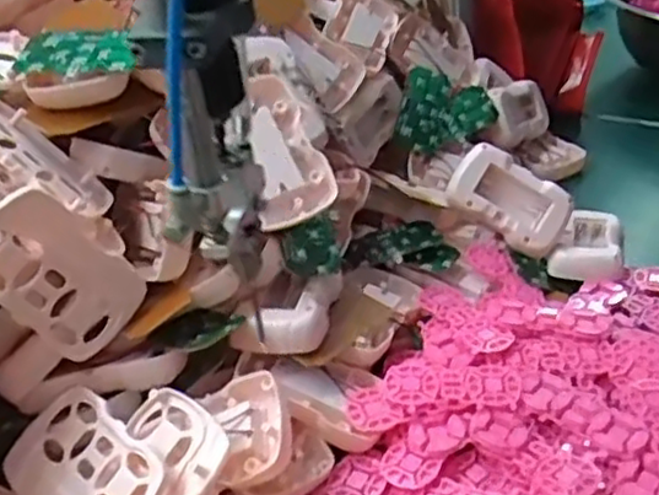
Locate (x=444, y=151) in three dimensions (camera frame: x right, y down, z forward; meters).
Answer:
(0.097, -0.080, 0.642)

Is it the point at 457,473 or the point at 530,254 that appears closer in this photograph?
the point at 457,473

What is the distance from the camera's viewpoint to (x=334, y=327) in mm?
475

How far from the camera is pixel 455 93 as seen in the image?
2.152 ft

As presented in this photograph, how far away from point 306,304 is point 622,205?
15.44 inches

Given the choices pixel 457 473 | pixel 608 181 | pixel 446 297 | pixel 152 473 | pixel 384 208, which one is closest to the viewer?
pixel 152 473

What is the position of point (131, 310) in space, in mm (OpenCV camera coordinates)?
(-103, 32, 423)

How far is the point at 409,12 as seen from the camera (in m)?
0.65

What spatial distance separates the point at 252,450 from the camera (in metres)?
0.39

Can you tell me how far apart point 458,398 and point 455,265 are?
0.14 meters

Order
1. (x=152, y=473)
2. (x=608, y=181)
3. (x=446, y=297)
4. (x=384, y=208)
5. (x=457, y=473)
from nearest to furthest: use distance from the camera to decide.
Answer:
1. (x=152, y=473)
2. (x=457, y=473)
3. (x=446, y=297)
4. (x=384, y=208)
5. (x=608, y=181)

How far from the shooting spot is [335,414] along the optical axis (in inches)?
17.22

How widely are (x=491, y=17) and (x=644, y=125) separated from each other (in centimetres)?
20.5

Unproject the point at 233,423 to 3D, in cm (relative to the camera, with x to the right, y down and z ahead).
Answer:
(-4.7, 8.7, 40.1)

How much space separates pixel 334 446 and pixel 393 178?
260 millimetres

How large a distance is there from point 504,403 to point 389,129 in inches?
10.85

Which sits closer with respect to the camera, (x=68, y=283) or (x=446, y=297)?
(x=68, y=283)

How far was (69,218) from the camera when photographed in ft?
1.29

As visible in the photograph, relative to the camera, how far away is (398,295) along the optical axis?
51.8cm

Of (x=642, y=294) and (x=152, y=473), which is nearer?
(x=152, y=473)

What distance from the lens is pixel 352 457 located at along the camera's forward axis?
1.419 ft

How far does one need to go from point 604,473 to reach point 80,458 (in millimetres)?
261

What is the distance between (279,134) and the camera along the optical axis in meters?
0.45
